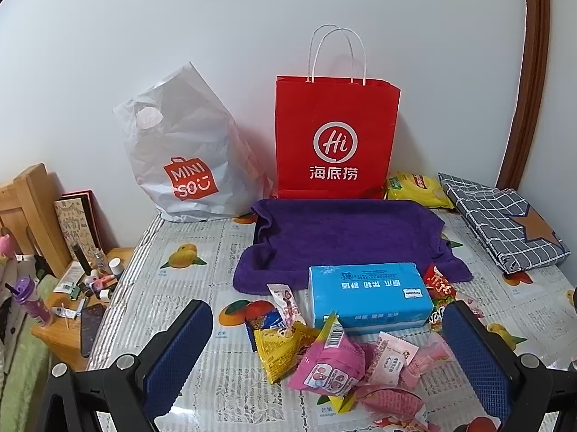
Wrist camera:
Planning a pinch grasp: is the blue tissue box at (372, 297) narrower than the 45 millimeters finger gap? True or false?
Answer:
False.
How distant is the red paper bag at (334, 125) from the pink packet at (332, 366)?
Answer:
Around 400 millimeters.
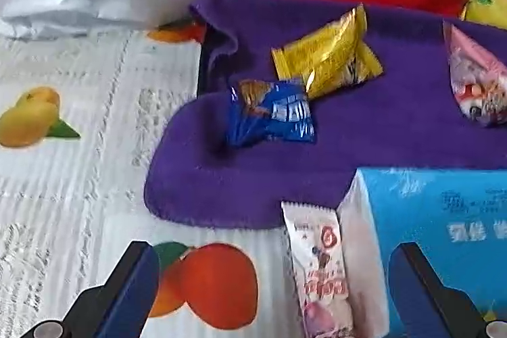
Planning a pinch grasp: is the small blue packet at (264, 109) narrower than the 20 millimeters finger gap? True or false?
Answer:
False.
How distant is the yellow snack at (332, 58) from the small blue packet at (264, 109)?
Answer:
Around 68 millimeters.
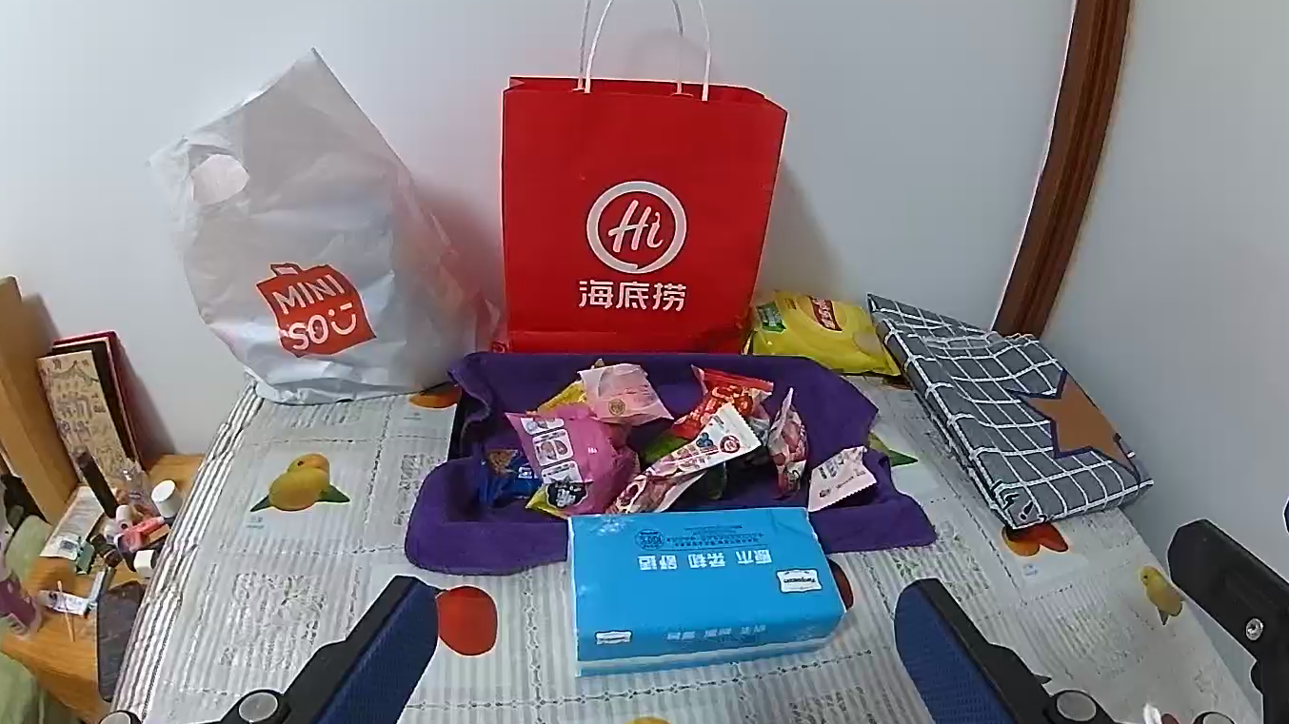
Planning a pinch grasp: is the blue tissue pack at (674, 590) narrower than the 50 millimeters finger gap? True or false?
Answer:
False.
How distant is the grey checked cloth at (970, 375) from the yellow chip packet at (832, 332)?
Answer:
Around 181 millimeters.
